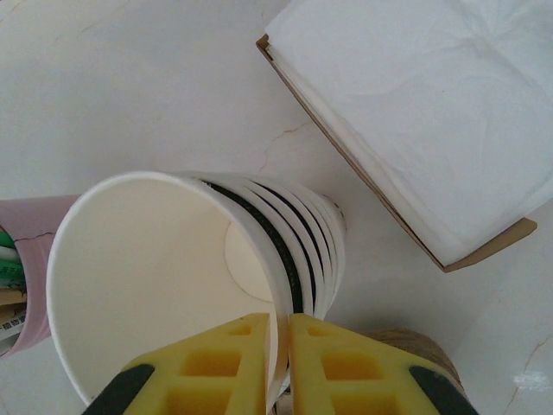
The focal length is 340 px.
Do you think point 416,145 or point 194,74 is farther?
point 194,74

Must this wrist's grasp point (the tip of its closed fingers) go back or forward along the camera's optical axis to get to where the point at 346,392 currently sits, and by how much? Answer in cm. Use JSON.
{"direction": "back", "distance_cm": 3.6}

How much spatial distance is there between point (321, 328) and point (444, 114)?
0.634ft

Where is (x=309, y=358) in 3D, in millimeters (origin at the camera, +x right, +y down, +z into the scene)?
(7, 30, 67)

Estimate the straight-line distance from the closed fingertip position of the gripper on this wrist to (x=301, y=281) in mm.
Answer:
26

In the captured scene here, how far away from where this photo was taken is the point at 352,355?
7.1 cm

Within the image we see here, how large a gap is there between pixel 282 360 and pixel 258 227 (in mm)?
37

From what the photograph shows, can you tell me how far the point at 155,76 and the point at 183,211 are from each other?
23.7cm

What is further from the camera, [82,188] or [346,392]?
[82,188]

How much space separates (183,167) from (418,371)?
12.04 inches

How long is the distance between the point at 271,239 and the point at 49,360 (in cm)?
45.7

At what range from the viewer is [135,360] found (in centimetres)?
6.6

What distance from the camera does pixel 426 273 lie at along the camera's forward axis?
10.84 inches

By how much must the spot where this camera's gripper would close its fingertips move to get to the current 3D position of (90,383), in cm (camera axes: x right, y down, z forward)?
(-6.5, 2.7, 2.2)

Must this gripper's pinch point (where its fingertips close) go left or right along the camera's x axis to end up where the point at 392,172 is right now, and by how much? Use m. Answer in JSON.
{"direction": "right", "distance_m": 0.079}

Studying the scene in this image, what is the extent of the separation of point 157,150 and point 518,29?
305 mm

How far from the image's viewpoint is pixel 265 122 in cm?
30.6

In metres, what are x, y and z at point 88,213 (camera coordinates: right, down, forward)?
(-0.061, 0.002, 0.110)

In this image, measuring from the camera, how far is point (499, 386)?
26.6 centimetres

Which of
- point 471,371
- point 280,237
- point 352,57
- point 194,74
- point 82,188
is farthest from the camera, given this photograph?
point 82,188

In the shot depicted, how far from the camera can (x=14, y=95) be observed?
0.397m

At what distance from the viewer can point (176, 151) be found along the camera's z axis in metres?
0.337

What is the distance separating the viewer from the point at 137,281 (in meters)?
0.146

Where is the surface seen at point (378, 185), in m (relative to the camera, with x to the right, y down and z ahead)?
(0.072, -0.015, 0.238)

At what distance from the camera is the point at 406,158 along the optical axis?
229 millimetres

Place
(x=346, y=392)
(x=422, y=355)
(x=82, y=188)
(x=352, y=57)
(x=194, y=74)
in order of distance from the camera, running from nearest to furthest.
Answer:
1. (x=346, y=392)
2. (x=422, y=355)
3. (x=352, y=57)
4. (x=194, y=74)
5. (x=82, y=188)

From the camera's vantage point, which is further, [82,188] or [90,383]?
[82,188]
